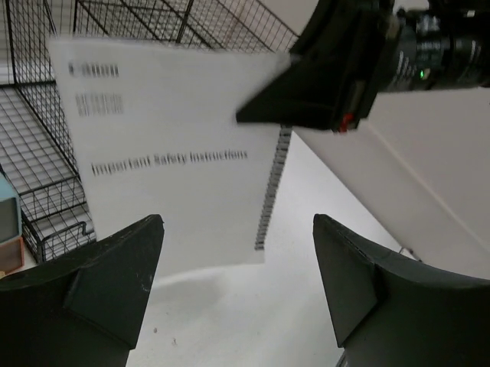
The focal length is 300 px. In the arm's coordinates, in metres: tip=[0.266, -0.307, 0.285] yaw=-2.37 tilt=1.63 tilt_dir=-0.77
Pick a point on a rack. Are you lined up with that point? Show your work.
Rack: at (38, 162)
Spot straight below the gripper: (129, 352)
Gap right in the image ~ -0.181 m
Gap up in the image ~ 0.217 m
Image right, in the arm's axes = (cos(yaw), sin(yaw)) = (cos(-2.37), sin(-2.37)) = (-0.717, -0.697)
Image up, in the arm's axes = (-sin(yaw), cos(yaw)) = (0.697, -0.717)
Move = gap right * image right + gap up * image up = -0.181 * (-0.717, -0.697) + 0.217 * (0.697, -0.717) = (0.281, -0.029) m
Goal = tip + move = (0.266, -0.307) + (0.281, -0.029) = (0.547, -0.336) m
Length of the move = sqrt(0.281**2 + (-0.029)**2) = 0.282 m
Lined up (within 0.02 m)? 0.282 >= 0.02, so no
